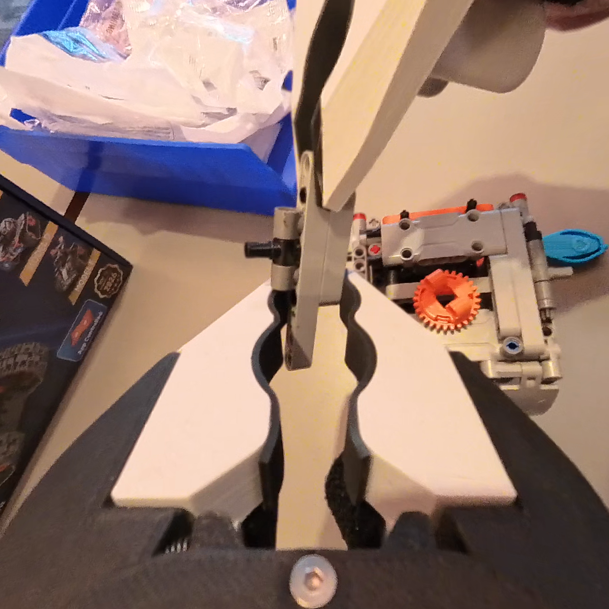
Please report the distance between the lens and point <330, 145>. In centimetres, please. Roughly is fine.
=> Estimated at 10 centimetres.
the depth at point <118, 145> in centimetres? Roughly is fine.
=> Maybe 28 centimetres.
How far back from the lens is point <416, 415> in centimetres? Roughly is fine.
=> Around 8 centimetres.
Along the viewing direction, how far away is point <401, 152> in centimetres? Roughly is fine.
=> 33 centimetres or so.
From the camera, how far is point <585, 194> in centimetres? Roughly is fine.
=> It's 27 centimetres away.
